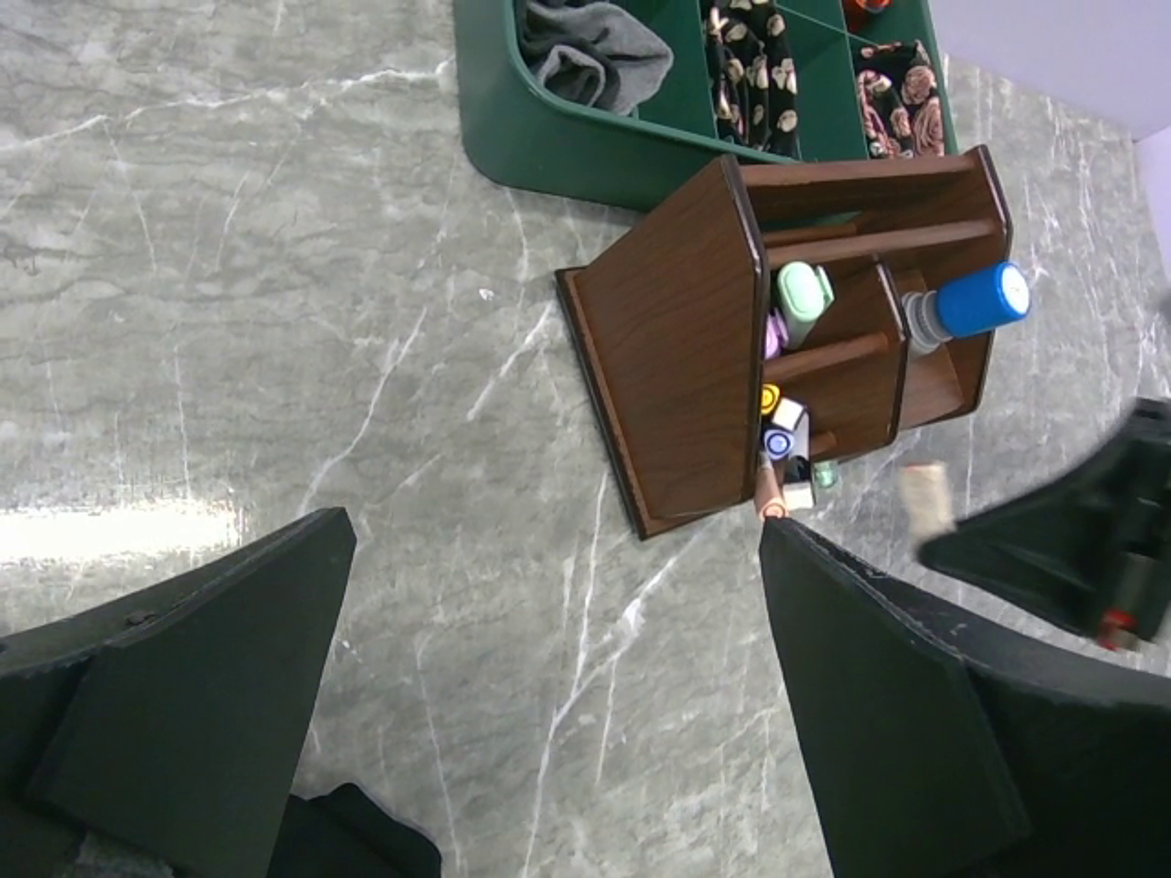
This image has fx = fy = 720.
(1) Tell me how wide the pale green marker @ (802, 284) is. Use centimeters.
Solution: 2.1 cm.
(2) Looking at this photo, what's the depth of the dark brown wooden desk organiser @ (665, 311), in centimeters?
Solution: 31.5 cm.
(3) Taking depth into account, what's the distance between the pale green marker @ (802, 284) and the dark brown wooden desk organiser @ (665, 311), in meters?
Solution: 0.065 m.
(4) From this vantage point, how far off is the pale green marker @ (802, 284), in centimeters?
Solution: 27.2 cm.
